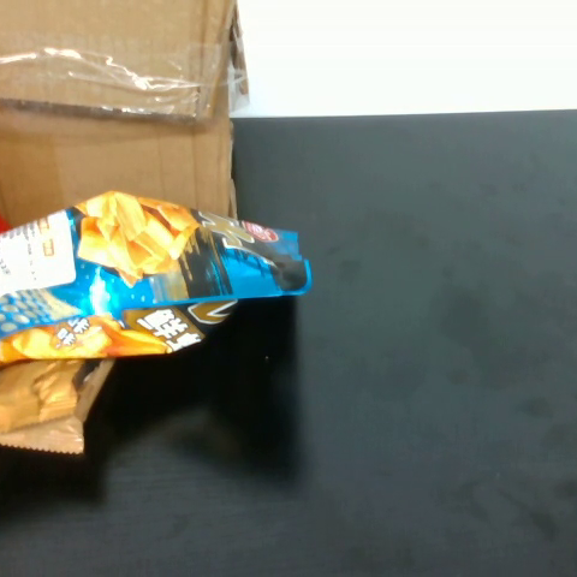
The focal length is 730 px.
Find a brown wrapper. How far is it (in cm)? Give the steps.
Location: (30, 405)
Edges: (42, 361), (42, 450)
Size in pixels = 450 − 361 = 89 px
Real size ≈ 4.6 cm
Distance from the camera = focal length × real size ÷ size in pixels = 730 × 4.6 ÷ 89 = 37.7 cm
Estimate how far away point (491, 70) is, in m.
0.632
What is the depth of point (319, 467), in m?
0.365
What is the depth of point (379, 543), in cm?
33.7
